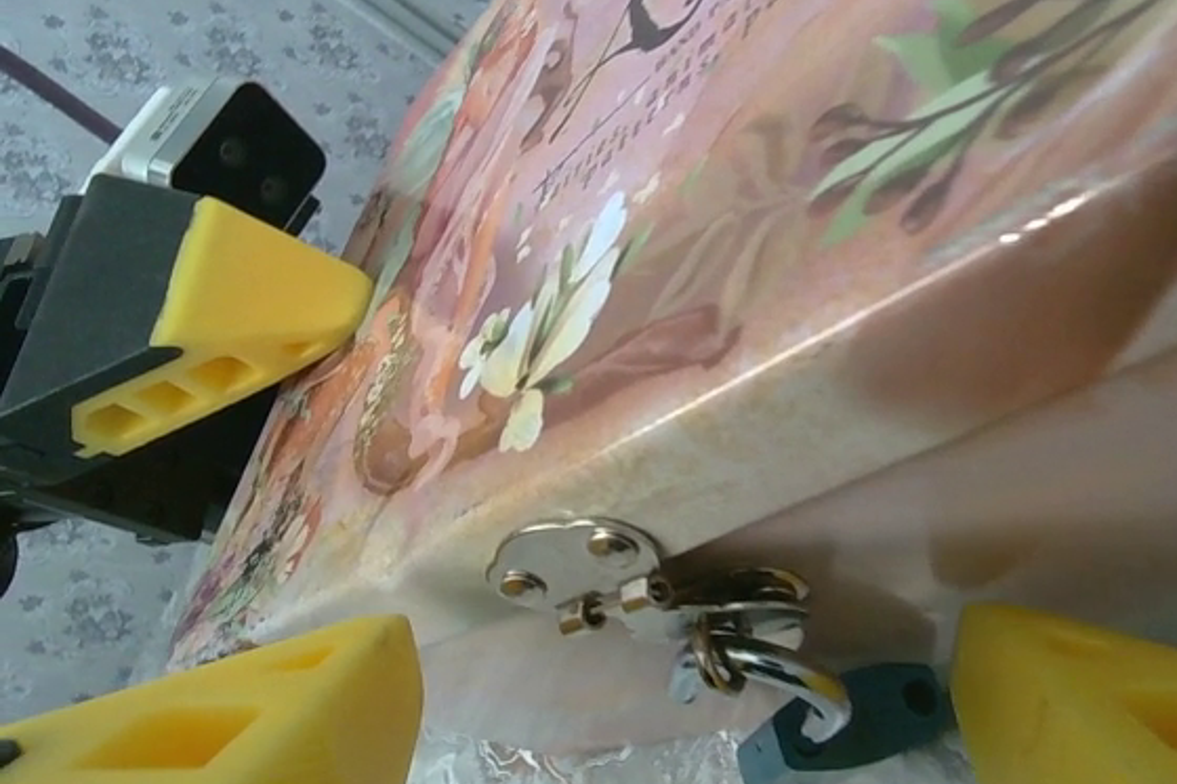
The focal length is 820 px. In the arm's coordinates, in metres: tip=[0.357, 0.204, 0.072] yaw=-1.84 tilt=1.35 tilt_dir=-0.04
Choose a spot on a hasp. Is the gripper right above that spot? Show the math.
Hasp: at (579, 568)
Going straight down, the gripper lands at: (684, 648)
Offset right in the image ≈ 0.004 m
Offset up in the image ≈ 0.001 m
Image right, in the arm's axes = (cos(yaw), sin(yaw)) = (cos(-1.84), sin(-1.84)) = (-0.266, -0.964)
Image up, in the arm's axes = (-sin(yaw), cos(yaw)) = (0.964, -0.266)
Move = offset right × image right + offset up × image up = 0.004 × (-0.266, -0.964) + 0.001 × (0.964, -0.266) = (0.000, -0.004) m
Target = tip + move = (0.357, 0.204) + (0.000, -0.004) = (0.357, 0.200) m
Length of the move = √(0.000² + (-0.004)²) = 0.004 m
Lined up (within 0.02 m)? 0.004 < 0.02, so yes
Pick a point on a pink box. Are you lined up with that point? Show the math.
Pink box: at (841, 148)
Going straight down, the gripper lands at: (684, 648)
Offset right in the image ≈ 0.049 m
Offset up in the image ≈ 0.014 m
Image right, in the arm's axes = (cos(yaw), sin(yaw)) = (cos(-1.84), sin(-1.84)) = (-0.266, -0.964)
Image up, in the arm's axes = (-sin(yaw), cos(yaw)) = (0.964, -0.266)
Move = offset right × image right + offset up × image up = 0.049 × (-0.266, -0.964) + 0.014 × (0.964, -0.266) = (0.000, -0.051) m
Target = tip + move = (0.357, 0.204) + (0.000, -0.051) = (0.357, 0.153) m
Length of the move = √(0.000² + (-0.051)²) = 0.051 m
Lined up (within 0.02 m)? 0.051 ≥ 0.02, so no
